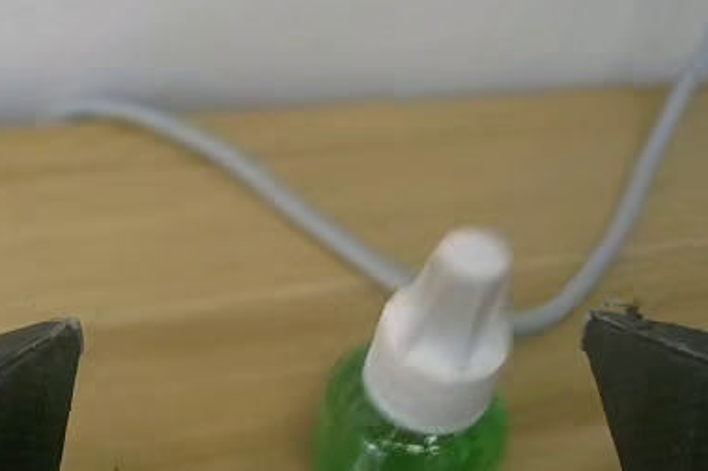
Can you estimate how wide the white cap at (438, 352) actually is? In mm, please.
roughly 25 millimetres
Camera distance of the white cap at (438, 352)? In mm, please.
roughly 139 millimetres
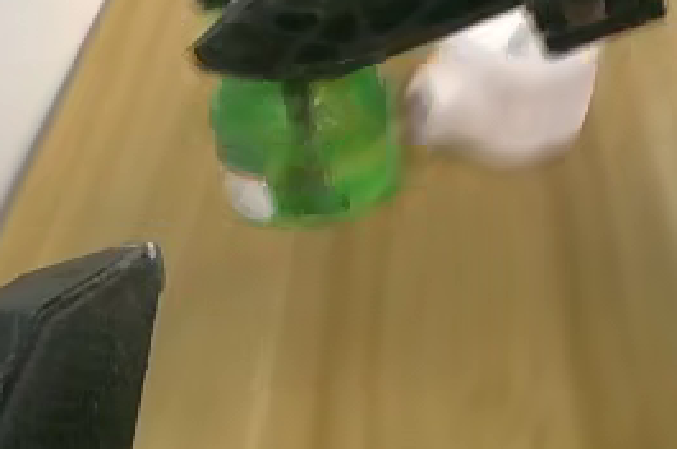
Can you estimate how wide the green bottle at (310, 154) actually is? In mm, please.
roughly 46 millimetres
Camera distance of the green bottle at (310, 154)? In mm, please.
roughly 235 millimetres
